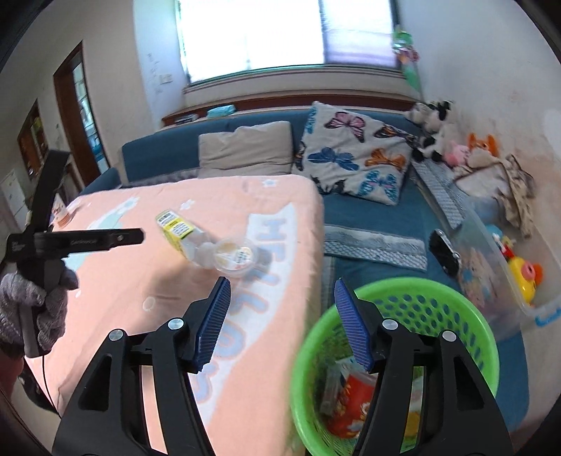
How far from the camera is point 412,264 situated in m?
0.62

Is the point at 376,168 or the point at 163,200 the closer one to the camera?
the point at 163,200

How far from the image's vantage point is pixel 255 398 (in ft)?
0.58

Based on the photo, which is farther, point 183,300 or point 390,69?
point 390,69

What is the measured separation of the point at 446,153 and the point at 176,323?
3.725ft

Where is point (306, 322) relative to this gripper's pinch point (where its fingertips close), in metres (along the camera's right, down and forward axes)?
(0.029, 0.084, 0.119)

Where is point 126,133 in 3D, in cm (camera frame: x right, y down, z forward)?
(-138.8, -81.7, 141.1)

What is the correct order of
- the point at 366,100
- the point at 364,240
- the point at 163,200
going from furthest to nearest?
the point at 366,100
the point at 364,240
the point at 163,200

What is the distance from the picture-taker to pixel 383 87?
1.40 m

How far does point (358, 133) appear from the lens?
0.97 m

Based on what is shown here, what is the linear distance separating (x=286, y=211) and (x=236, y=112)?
120.2 centimetres

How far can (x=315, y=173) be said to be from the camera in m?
1.04

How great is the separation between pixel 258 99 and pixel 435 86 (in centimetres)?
118.6

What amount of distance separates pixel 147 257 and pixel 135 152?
1.50m

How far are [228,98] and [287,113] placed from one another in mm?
862

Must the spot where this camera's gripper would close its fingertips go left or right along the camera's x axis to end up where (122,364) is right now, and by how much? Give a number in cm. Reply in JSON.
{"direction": "left", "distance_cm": 5.2}

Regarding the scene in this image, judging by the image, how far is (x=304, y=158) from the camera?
1075 mm

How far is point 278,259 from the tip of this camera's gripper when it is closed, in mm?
205

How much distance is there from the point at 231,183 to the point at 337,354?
456 millimetres

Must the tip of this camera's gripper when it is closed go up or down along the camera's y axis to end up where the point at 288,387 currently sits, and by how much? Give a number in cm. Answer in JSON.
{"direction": "down", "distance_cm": 13.6}

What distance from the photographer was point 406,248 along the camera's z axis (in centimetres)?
69.0

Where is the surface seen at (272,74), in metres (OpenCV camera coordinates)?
(-0.083, -1.283, 1.510)

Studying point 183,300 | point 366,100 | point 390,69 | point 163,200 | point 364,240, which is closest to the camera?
point 183,300

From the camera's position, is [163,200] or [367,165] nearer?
[163,200]

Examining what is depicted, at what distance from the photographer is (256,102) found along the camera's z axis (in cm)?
132.0

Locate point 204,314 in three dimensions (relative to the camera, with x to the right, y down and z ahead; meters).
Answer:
(-0.032, 0.036, 0.080)

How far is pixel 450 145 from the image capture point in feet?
2.45
